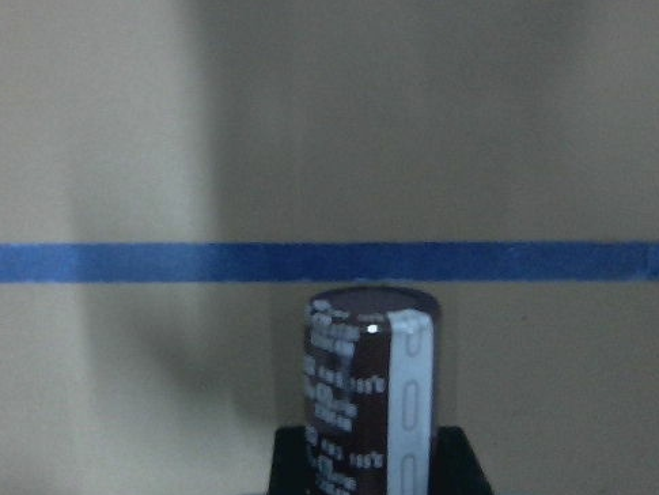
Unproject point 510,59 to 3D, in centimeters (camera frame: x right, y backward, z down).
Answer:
(4.2, -14.5, -4.4)

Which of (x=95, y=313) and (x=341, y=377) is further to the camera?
(x=95, y=313)

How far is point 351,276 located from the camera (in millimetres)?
156

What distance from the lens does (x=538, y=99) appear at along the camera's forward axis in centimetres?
14.7

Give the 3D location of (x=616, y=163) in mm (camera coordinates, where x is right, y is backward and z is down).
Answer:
(68, -149, -20)

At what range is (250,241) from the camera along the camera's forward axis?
0.509ft

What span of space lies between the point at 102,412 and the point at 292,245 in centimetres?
6.8

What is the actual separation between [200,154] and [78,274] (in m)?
0.044

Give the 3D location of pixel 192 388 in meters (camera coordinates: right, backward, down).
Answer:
(-0.036, -0.163, 0.037)

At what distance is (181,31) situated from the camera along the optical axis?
14.5cm

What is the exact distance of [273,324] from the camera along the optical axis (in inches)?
6.27

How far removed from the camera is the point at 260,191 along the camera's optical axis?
0.153 meters

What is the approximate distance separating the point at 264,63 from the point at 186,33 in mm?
19

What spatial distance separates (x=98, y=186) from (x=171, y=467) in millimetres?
76

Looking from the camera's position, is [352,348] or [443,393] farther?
[443,393]

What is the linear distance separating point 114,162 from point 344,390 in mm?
78

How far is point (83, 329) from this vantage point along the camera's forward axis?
161 millimetres

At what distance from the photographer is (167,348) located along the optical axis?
161 millimetres

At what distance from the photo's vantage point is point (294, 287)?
0.157 m

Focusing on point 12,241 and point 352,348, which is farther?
point 12,241
